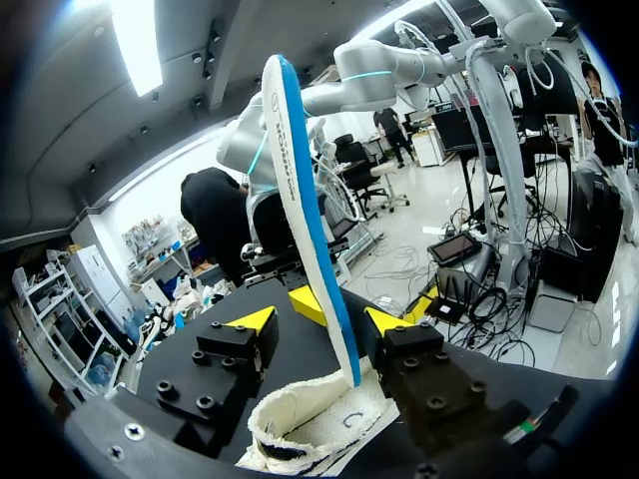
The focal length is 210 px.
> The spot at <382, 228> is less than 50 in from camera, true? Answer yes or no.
No
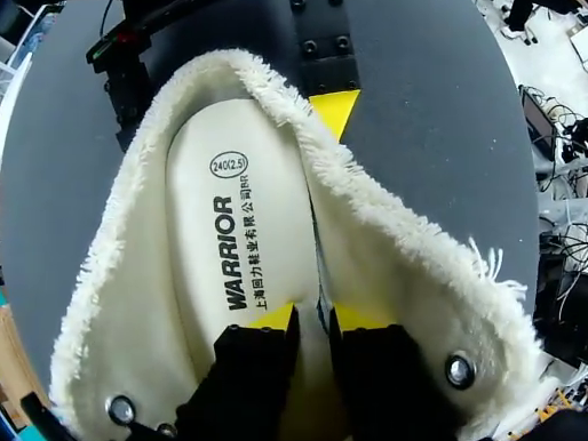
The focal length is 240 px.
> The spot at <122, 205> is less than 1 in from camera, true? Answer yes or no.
No
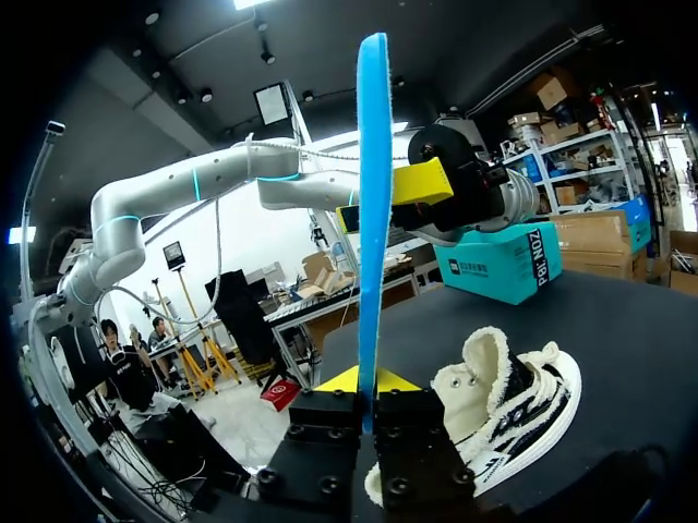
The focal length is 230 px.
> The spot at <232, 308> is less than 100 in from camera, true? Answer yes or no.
Yes
